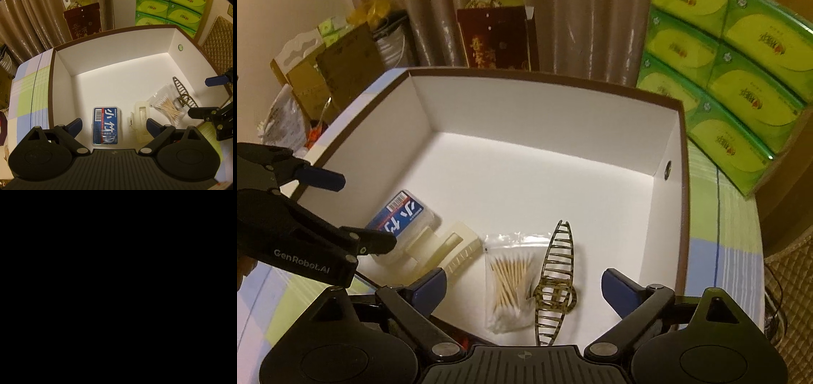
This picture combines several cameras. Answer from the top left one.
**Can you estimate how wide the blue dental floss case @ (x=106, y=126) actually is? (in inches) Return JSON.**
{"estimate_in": 1.9}

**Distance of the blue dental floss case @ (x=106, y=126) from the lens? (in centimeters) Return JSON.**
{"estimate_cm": 20.4}

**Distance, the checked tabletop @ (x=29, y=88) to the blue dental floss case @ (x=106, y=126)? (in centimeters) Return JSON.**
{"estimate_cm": 29.7}

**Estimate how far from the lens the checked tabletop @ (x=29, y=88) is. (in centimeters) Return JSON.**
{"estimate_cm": 28.3}

